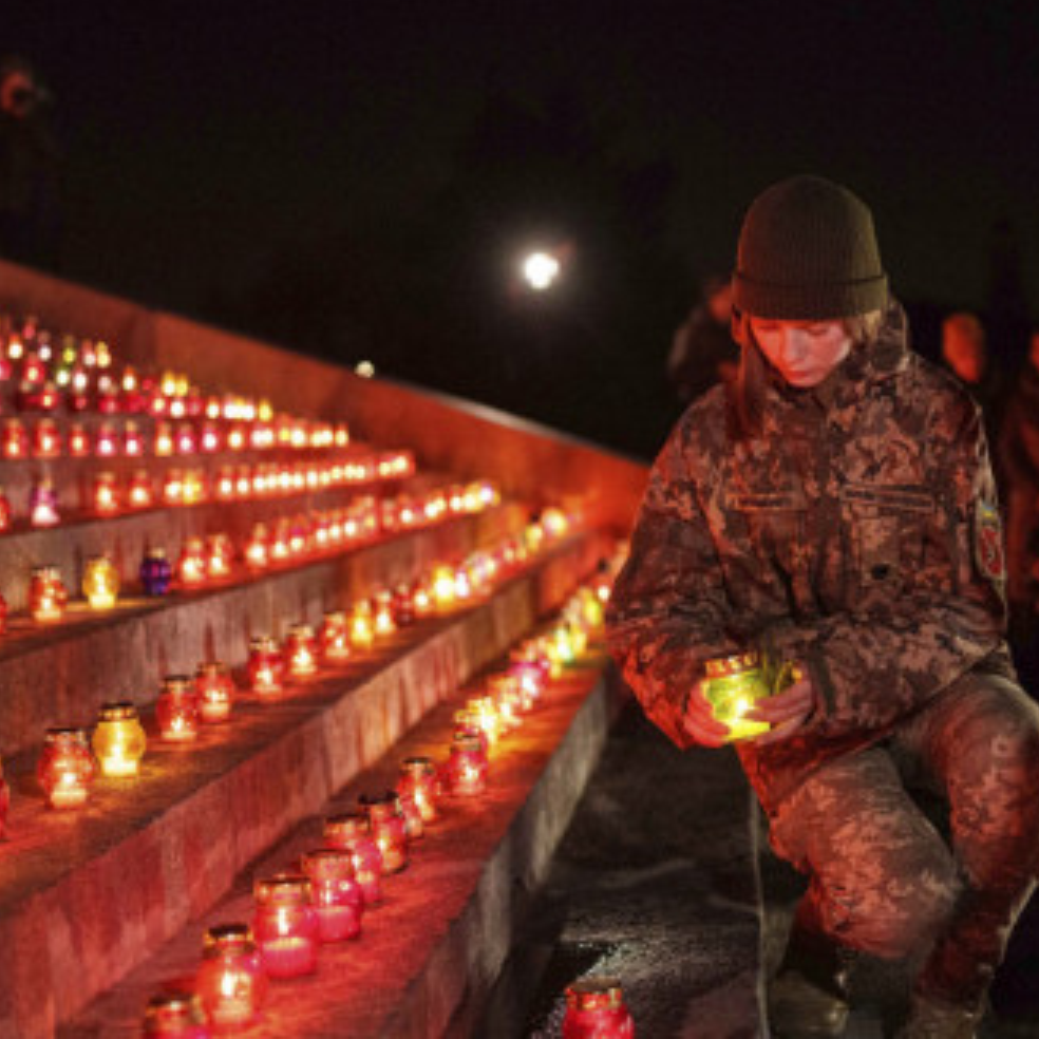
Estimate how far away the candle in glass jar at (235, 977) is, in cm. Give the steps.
Opposite edges: (214, 925), (242, 1028)
Real span ≈ 18.9 cm
Span in the image = √((242 - 214)² + (1028 - 925)²) = 107 px
Focal length ≈ 1680 px
Distance = focal length · real span / span in the image = 1680 · 18.9 / 107 = 296.7 cm
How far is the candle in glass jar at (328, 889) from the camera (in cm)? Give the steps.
Opposite edges: (323, 847), (345, 942)
Real span ≈ 19.9 cm
Span in the image = √((345 - 323)² + (942 - 847)²) = 98 px
Distance = focal length · real span / span in the image = 1680 · 19.9 / 98 = 341.1 cm
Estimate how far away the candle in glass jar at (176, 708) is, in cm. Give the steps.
Opposite edges: (174, 674), (178, 743)
Real span ≈ 17.4 cm
Span in the image = √((178 - 174)² + (743 - 674)²) = 69 px
Distance = focal length · real span / span in the image = 1680 · 17.4 / 69 = 423.7 cm
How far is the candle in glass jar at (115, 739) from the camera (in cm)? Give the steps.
Opposite edges: (119, 701), (119, 778)
Real span ≈ 17.4 cm
Span in the image = 778 - 701 = 77 px
Distance = focal length · real span / span in the image = 1680 · 17.4 / 77 = 379.6 cm
